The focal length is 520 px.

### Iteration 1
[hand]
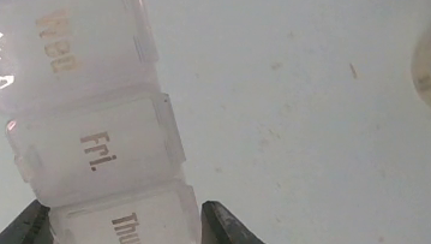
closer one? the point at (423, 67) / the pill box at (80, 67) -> pill box at (80, 67)
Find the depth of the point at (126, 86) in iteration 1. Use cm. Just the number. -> 12.2
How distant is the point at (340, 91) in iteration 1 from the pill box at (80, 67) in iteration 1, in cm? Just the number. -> 18.3

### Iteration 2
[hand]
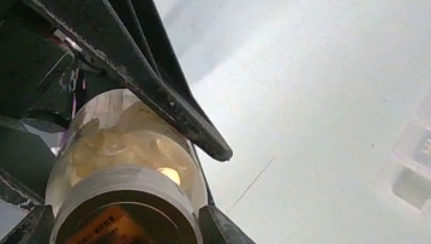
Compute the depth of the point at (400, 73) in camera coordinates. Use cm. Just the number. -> 40.2
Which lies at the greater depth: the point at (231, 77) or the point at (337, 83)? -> point at (231, 77)
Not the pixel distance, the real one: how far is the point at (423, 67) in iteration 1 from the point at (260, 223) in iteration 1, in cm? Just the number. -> 11.1
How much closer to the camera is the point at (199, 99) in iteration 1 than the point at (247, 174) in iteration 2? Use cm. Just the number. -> 17.6

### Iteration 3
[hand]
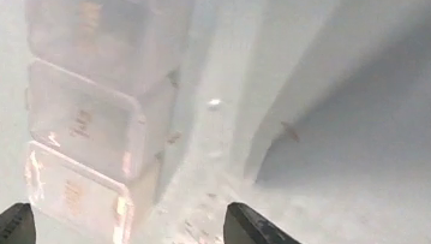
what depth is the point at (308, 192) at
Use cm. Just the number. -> 14.9
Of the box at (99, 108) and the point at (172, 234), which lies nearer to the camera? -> box at (99, 108)
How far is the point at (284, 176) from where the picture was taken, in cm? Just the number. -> 15.0
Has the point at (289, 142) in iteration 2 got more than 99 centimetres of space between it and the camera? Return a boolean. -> False
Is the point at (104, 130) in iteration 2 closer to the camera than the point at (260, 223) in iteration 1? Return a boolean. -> True
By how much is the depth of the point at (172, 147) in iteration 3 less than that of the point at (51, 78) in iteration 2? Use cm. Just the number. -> 4.2
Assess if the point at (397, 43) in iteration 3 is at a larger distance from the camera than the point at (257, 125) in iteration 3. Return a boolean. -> False
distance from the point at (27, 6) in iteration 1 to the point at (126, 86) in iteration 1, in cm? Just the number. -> 2.9
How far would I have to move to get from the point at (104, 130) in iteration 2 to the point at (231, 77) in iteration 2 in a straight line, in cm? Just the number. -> 35.1
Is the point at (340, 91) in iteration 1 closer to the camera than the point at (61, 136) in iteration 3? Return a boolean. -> False
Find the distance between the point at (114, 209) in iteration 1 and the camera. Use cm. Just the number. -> 13.4
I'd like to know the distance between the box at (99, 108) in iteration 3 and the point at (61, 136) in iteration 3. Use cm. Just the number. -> 1.8
